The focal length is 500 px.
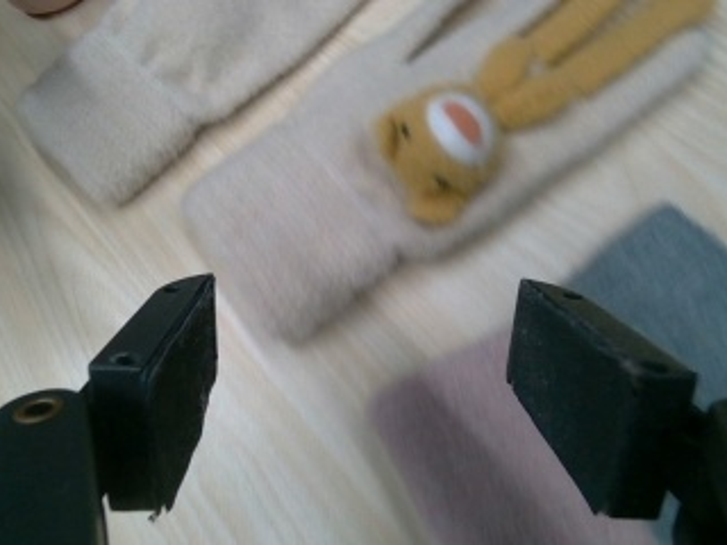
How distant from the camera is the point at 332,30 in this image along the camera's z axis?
0.713ft

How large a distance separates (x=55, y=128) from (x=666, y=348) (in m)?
0.23

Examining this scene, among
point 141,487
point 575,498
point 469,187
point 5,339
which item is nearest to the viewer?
point 141,487

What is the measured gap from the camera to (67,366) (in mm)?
177

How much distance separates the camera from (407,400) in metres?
0.14

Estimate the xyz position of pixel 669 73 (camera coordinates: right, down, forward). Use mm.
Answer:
(109, -71, 187)

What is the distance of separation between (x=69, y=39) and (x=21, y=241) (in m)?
0.12

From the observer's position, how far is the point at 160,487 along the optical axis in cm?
6.6

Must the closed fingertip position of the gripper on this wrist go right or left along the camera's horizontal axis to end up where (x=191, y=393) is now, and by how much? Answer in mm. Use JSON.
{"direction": "left", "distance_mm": 26}

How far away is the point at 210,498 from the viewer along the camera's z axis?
155mm

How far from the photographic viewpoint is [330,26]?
217 millimetres

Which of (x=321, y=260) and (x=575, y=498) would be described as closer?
(x=575, y=498)

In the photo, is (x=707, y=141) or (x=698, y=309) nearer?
(x=698, y=309)

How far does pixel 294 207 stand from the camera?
0.17 metres

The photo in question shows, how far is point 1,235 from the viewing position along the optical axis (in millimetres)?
202

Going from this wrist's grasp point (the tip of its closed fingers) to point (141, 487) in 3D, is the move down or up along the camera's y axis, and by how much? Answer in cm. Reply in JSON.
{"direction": "down", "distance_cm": 2.3}

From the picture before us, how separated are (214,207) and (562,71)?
0.13m

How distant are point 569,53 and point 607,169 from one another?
0.04 metres

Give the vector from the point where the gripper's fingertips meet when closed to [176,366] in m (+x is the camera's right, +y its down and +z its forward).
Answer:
(-0.026, 0.008, -0.041)

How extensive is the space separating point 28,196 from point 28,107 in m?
0.04

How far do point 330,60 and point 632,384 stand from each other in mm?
186

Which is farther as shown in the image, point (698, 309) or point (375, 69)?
point (375, 69)

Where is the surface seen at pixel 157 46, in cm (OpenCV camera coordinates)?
(-8.8, -9.7, 20.4)

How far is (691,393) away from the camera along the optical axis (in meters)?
0.07

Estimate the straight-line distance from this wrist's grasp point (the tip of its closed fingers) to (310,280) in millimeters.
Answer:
51

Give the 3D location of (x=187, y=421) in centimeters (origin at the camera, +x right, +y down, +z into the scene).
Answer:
(-2.8, 2.4, 7.7)

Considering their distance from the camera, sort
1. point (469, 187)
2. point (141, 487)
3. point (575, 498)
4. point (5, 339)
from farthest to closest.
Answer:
point (5, 339), point (469, 187), point (575, 498), point (141, 487)
